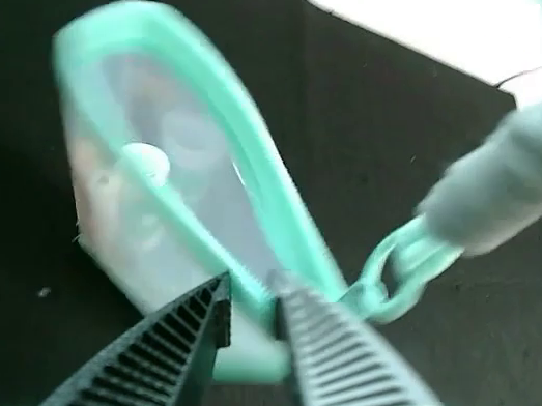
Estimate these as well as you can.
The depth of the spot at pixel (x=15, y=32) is 27.5 centimeters.
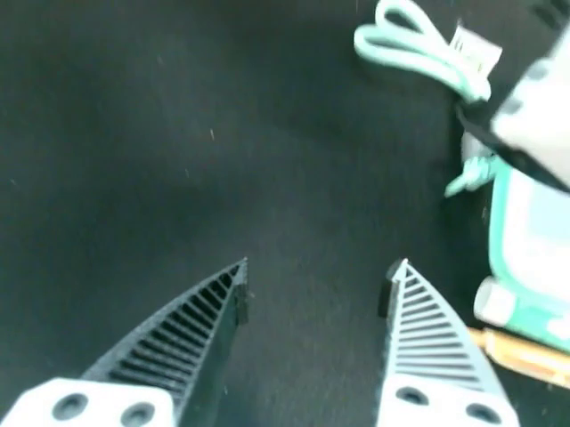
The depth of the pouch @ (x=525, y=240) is 20.2 centimeters.
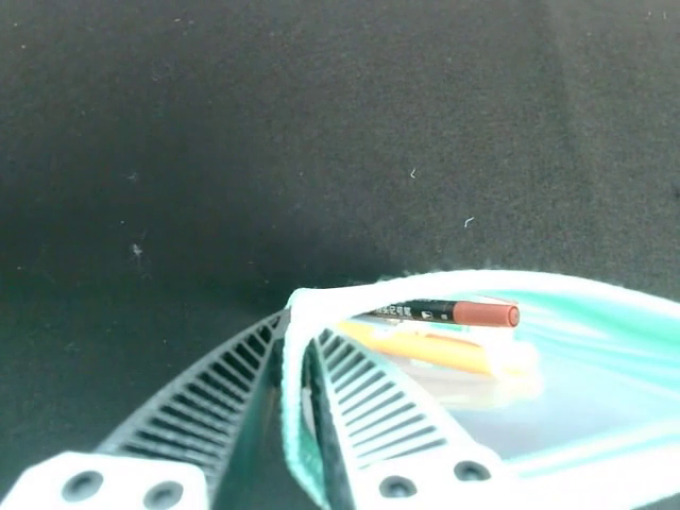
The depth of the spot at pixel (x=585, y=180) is 25.7 centimeters.
